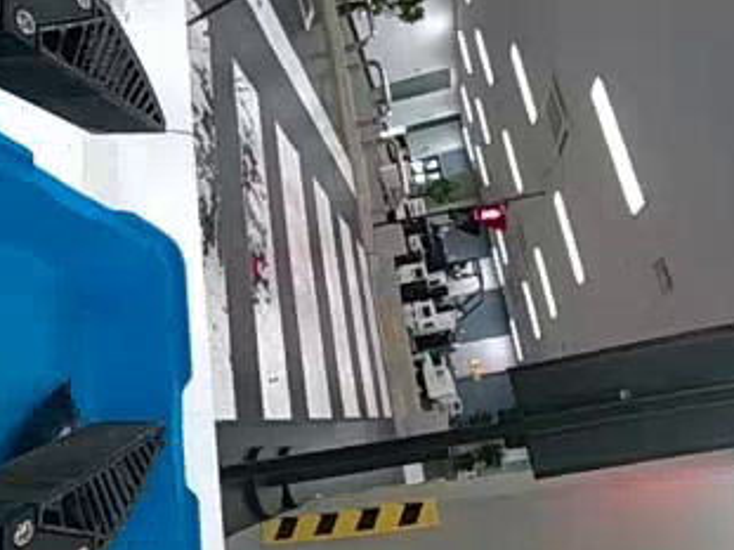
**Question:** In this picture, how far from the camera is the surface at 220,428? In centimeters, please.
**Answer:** 213.3 centimeters

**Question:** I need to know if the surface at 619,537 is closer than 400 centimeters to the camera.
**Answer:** yes

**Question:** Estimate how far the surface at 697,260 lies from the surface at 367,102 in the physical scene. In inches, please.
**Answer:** 205.6 inches

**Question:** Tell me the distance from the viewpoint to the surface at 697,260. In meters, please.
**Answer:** 3.562 meters

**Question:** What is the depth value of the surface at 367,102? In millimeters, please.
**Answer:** 7572 millimeters

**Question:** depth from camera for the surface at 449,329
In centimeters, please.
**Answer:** 854.5 centimeters

